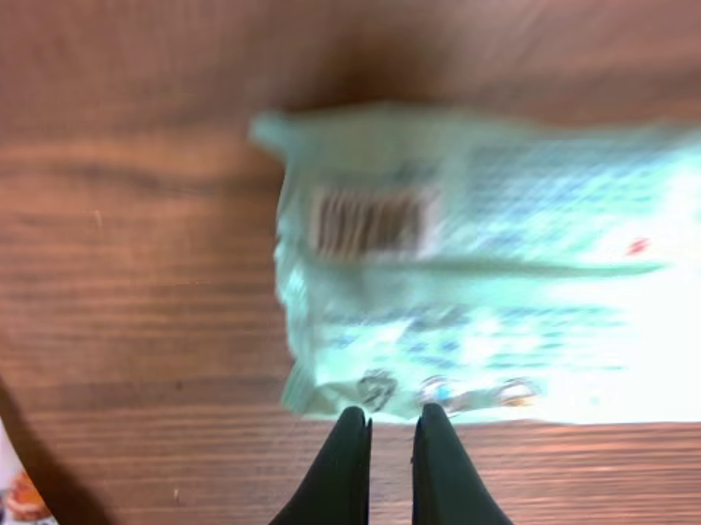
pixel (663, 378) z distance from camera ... 5 inches
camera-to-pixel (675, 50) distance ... 4 inches
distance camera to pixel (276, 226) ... 5 inches
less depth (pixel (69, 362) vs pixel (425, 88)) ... pixel (425, 88)
